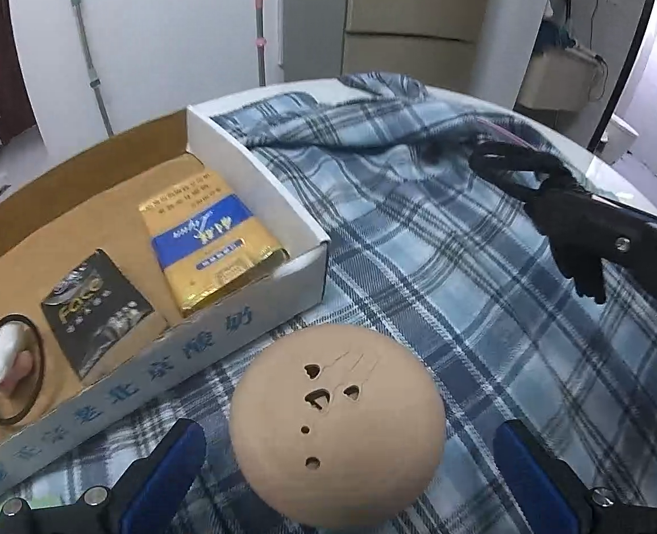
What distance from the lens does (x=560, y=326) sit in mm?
163

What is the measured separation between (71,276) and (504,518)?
22.7cm

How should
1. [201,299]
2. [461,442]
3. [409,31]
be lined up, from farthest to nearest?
1. [409,31]
2. [201,299]
3. [461,442]

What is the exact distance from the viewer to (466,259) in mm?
177

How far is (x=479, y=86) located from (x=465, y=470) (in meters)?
1.55

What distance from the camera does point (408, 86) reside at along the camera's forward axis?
35.5 centimetres

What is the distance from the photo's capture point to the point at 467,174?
249 millimetres

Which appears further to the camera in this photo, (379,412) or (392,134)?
(392,134)

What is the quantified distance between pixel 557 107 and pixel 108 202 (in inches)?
85.73

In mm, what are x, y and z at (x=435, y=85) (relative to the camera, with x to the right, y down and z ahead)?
(343, -630, 1033)

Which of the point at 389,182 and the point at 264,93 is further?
the point at 264,93

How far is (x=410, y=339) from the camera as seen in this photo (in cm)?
15.6

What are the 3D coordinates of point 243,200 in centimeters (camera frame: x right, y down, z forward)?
(-4.8, -3.9, 19.3)

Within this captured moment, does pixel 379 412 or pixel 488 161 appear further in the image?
pixel 488 161

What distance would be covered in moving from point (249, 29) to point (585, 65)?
1.78 metres

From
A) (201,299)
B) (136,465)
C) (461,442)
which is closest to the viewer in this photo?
(136,465)

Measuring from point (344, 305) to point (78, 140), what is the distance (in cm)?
130.9

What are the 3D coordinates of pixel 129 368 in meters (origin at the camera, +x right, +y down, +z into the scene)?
(-0.070, 0.033, 0.104)

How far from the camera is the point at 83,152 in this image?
196 mm

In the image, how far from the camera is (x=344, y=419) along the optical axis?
100 millimetres

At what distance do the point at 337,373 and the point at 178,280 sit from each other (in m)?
0.09

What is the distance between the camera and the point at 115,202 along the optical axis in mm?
213

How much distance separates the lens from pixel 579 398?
133 mm
